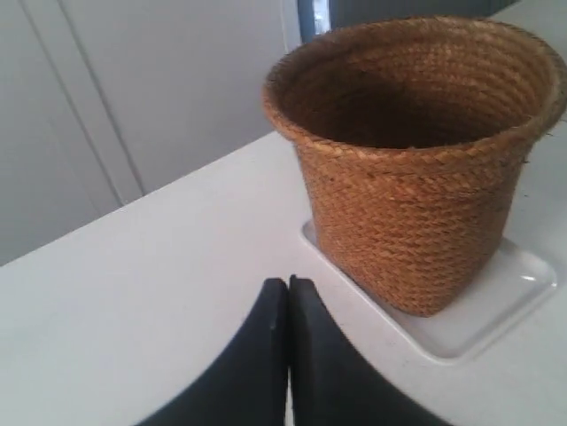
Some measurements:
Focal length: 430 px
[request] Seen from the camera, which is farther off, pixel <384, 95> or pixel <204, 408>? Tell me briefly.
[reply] Pixel <384, 95> is further away.
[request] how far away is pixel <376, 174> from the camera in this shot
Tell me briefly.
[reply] Looks like 33.6 centimeters.
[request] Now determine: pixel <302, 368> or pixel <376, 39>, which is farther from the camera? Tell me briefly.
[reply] Pixel <376, 39> sits farther back.
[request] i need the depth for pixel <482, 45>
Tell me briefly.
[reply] The camera is 44.9 centimeters from pixel <482, 45>.
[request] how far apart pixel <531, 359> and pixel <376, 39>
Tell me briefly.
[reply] I'd say 35.9 centimeters.
